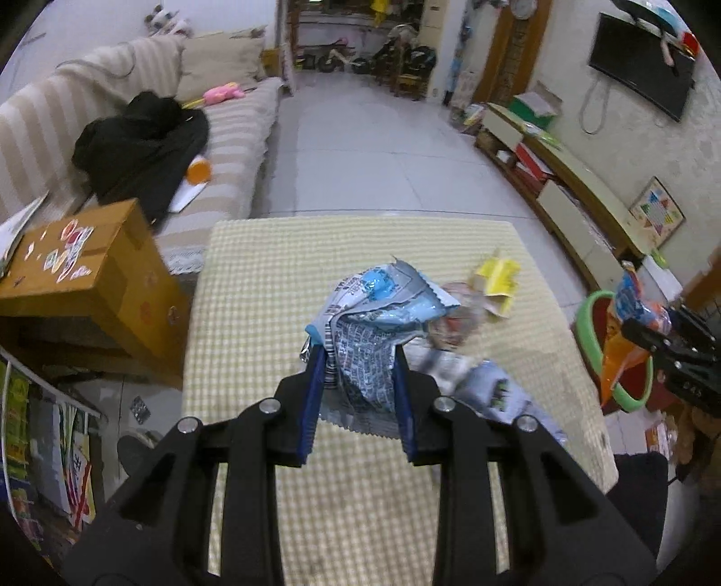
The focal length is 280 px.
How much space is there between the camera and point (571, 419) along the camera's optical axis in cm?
26.1

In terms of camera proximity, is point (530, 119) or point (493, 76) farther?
point (493, 76)

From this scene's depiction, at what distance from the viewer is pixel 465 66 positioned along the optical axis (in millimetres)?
2214

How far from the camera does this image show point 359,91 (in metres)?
2.569

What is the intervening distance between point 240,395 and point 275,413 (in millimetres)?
219

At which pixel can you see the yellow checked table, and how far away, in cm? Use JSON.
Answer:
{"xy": [360, 473], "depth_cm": 21.9}

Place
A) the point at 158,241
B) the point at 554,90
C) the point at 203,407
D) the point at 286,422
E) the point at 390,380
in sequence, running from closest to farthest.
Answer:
the point at 286,422 → the point at 390,380 → the point at 203,407 → the point at 158,241 → the point at 554,90

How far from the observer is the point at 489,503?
3.9 cm

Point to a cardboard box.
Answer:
(90, 274)

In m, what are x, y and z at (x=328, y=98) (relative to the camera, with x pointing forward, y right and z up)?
(2.287, -0.295, 1.811)

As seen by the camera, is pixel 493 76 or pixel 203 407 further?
pixel 493 76

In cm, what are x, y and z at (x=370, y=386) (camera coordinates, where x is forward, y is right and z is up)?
(10.5, 0.5, -4.1)

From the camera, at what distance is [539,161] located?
129.2 cm

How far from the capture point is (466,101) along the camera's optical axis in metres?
2.335

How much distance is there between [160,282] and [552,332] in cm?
54.4

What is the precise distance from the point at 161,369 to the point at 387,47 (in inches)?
150.30

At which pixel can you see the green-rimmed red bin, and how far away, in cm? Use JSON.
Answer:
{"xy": [590, 310], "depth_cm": 35.3}

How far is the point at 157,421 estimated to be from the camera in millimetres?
551

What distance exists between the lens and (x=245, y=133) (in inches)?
29.63

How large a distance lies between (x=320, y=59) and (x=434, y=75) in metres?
1.957
